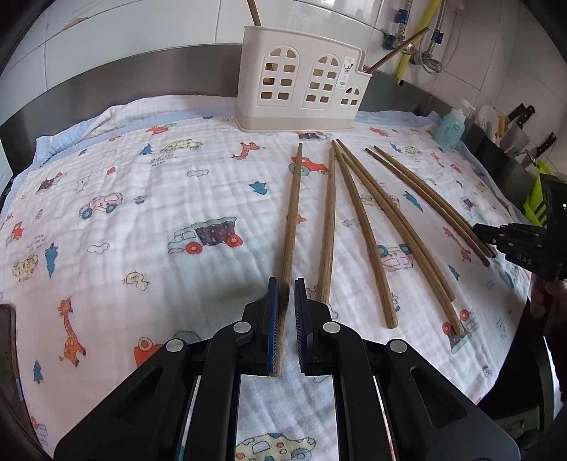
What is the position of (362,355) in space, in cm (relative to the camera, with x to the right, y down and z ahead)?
(2.5, 4.1, 6.0)

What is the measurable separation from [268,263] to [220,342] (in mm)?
81

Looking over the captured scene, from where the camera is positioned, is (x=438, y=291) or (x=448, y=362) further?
(x=438, y=291)

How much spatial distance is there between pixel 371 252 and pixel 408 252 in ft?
0.140

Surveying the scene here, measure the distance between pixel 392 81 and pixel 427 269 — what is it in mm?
496

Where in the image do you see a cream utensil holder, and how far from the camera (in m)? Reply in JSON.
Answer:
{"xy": [301, 82], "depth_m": 0.227}

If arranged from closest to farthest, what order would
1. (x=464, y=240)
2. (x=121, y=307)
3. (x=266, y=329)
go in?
(x=266, y=329) < (x=121, y=307) < (x=464, y=240)

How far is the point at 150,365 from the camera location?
0.051 meters

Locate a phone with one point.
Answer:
[7,355]

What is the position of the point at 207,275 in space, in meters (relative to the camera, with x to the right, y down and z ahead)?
(-0.050, 0.029, 0.130)

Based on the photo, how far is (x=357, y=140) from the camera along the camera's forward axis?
0.308 metres

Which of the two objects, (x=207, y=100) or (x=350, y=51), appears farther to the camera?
(x=207, y=100)

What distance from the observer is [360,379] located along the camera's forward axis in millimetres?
50

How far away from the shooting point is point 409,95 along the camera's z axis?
45.7 centimetres

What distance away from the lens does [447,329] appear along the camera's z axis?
0.416 feet

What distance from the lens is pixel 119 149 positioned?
20.2cm

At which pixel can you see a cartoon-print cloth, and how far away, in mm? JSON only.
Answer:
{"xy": [142, 213], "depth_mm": 150}

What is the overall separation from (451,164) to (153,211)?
53.6 cm

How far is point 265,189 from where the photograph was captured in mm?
192

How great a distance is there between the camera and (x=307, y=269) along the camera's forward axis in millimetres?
147
